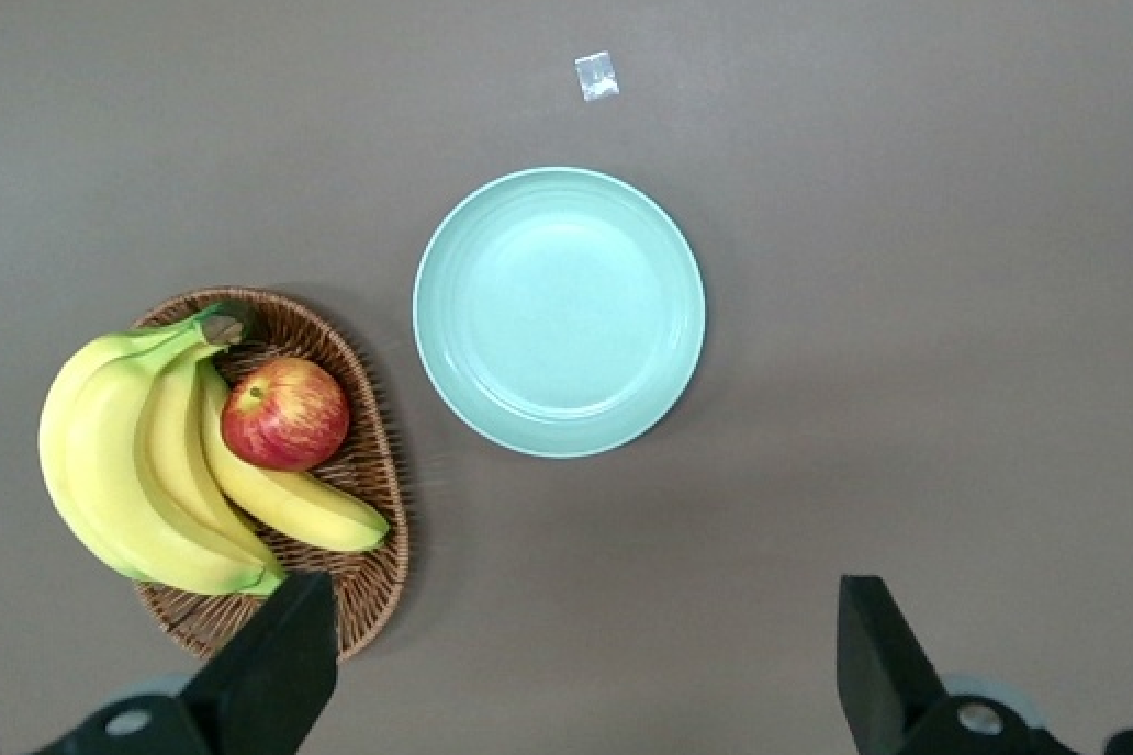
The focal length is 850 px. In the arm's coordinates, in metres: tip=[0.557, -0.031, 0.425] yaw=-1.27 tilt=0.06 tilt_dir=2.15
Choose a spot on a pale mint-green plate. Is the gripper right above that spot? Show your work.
Pale mint-green plate: at (556, 295)
Where the gripper would land: (665, 296)
Offset right in the image ~ -0.076 m
Offset up in the image ~ 0.002 m
Image right, in the arm's axes = (cos(yaw), sin(yaw)) = (cos(-1.27), sin(-1.27)) = (0.296, -0.955)
Image up, in the arm's axes = (-sin(yaw), cos(yaw)) = (0.955, 0.296)
Move = offset right * image right + offset up * image up = -0.076 * (0.296, -0.955) + 0.002 * (0.955, 0.296) = (-0.021, 0.073) m
Target = tip + move = (0.557, -0.031) + (-0.021, 0.073) = (0.536, 0.042) m
Distance to move = sqrt((-0.021)**2 + 0.073**2) = 0.076 m
Lined up (within 0.02 m)? 0.076 >= 0.02, so no
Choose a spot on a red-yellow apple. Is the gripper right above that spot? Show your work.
Red-yellow apple: at (288, 413)
Where the gripper would land: (665, 296)
Offset right in the image ~ -0.242 m
Offset up in the image ~ -0.064 m
Image right, in the arm's axes = (cos(yaw), sin(yaw)) = (cos(-1.27), sin(-1.27)) = (0.296, -0.955)
Image up, in the arm's axes = (-sin(yaw), cos(yaw)) = (0.955, 0.296)
Move = offset right * image right + offset up * image up = -0.242 * (0.296, -0.955) + (-0.064) * (0.955, 0.296) = (-0.133, 0.212) m
Target = tip + move = (0.557, -0.031) + (-0.133, 0.212) = (0.424, 0.181) m
Distance to move = sqrt((-0.133)**2 + 0.212**2) = 0.250 m
Lined up (within 0.02 m)? 0.250 >= 0.02, so no
